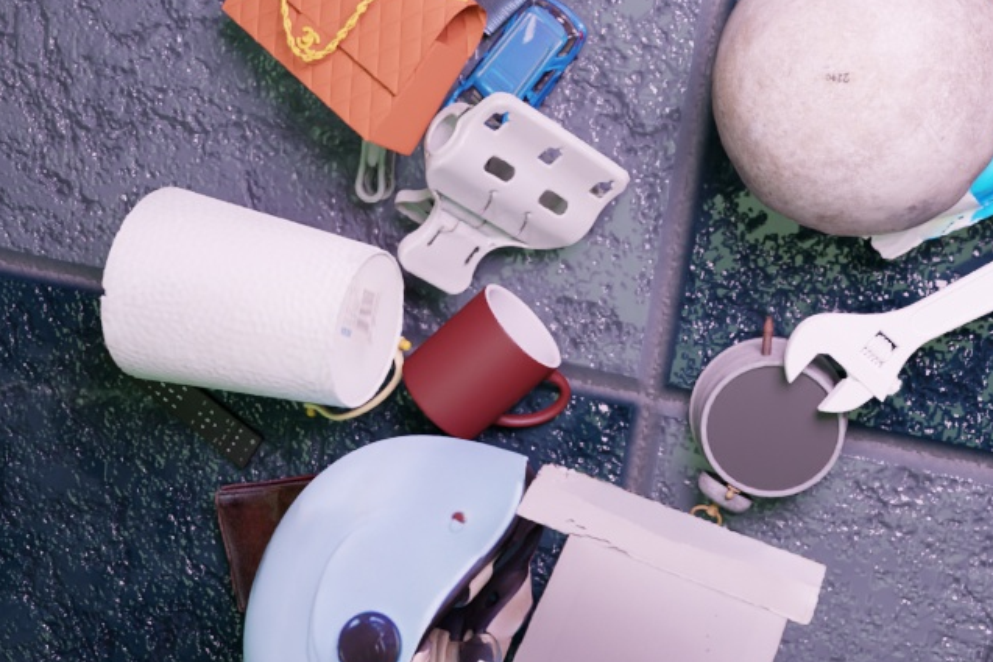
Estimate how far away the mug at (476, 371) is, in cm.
98.3
